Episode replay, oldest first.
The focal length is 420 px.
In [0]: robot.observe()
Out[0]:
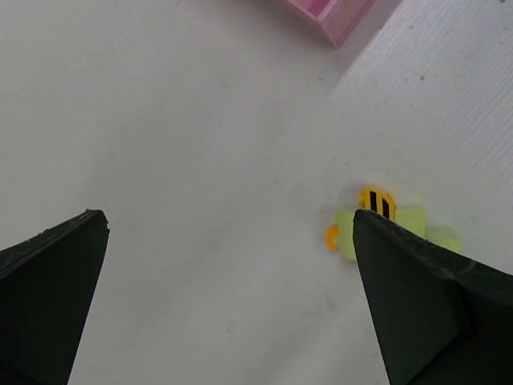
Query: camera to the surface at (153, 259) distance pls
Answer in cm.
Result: 39.1 centimeters
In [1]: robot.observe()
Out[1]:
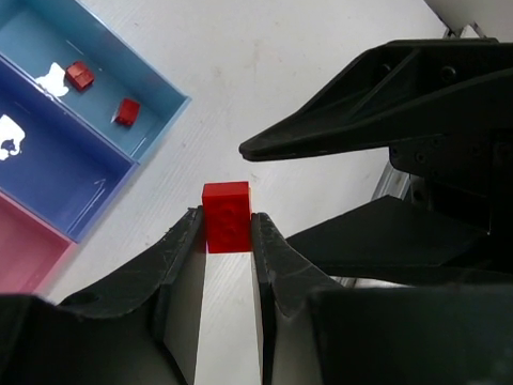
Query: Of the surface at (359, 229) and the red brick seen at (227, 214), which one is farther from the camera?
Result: the surface at (359, 229)
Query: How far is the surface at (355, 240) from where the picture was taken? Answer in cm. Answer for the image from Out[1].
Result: 17.1 centimeters
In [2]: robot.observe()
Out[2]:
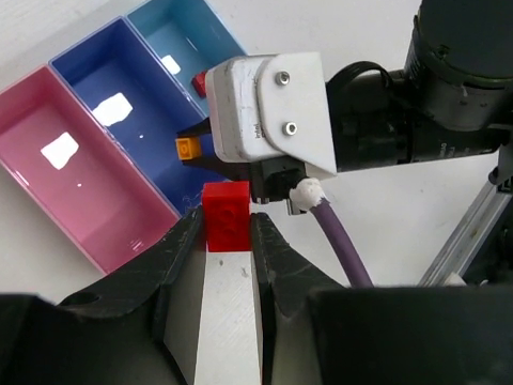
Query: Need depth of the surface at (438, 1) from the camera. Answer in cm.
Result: 16.6 centimeters
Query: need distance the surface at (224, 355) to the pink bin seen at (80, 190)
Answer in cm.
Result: 21.5 centimeters
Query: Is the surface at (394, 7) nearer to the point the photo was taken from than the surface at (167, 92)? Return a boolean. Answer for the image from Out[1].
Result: false
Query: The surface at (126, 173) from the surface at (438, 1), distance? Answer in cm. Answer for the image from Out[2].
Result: 27.9 centimeters
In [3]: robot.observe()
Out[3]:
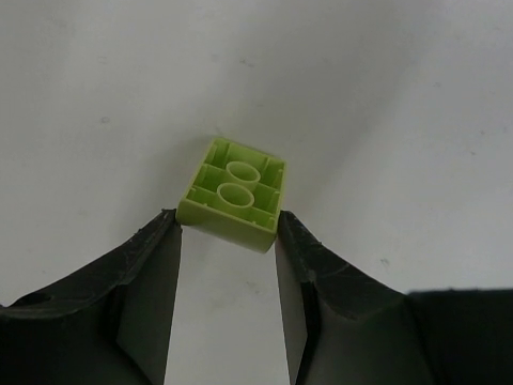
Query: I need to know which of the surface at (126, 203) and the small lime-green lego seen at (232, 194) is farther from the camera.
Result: the surface at (126, 203)
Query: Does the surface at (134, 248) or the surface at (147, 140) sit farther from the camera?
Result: the surface at (147, 140)
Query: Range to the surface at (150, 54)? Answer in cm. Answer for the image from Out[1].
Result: 41.1 centimeters
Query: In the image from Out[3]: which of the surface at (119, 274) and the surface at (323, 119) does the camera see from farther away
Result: the surface at (323, 119)
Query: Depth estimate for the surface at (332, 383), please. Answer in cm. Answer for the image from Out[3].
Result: 6.5 centimeters
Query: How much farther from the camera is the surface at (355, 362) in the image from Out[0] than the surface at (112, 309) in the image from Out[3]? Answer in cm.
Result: 26.4 centimeters
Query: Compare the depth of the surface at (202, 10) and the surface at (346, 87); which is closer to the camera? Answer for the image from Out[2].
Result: the surface at (346, 87)
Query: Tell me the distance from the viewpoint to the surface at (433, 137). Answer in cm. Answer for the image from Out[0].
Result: 30.3 centimeters
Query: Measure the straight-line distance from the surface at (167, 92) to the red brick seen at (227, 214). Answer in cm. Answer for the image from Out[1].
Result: 24.3 centimeters
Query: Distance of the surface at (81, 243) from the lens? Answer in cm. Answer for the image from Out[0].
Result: 13.0 centimeters
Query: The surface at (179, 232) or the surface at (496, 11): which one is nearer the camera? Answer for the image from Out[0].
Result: the surface at (496, 11)
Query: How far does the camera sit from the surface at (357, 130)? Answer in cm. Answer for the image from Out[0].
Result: 32.0 centimeters
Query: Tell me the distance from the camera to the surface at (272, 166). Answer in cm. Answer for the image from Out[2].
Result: 18.9 centimeters
